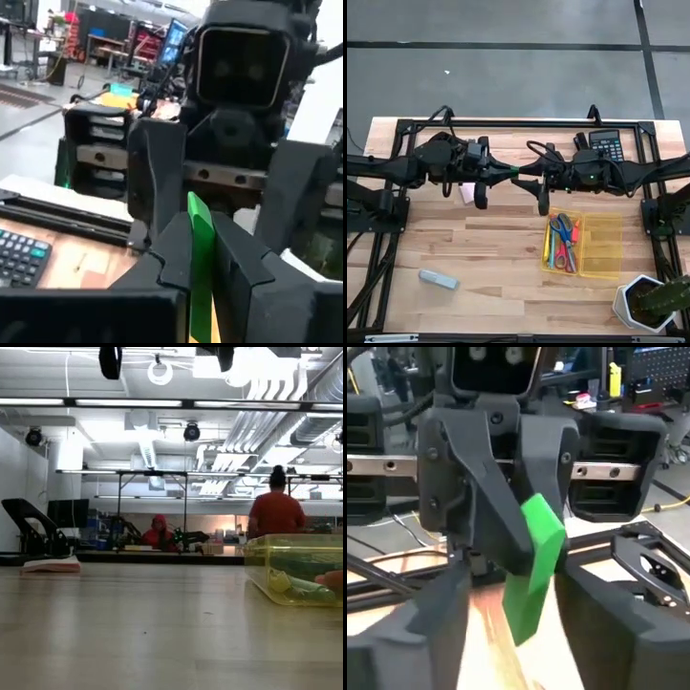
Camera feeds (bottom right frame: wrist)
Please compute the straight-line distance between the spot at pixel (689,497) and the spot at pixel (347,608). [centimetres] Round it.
264 cm
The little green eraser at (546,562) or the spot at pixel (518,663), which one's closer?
the little green eraser at (546,562)
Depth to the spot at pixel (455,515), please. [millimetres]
145 mm
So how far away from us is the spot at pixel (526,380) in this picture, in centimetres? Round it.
16 cm
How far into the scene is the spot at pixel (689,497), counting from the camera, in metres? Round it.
2.58 m
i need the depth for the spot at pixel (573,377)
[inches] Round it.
126 in
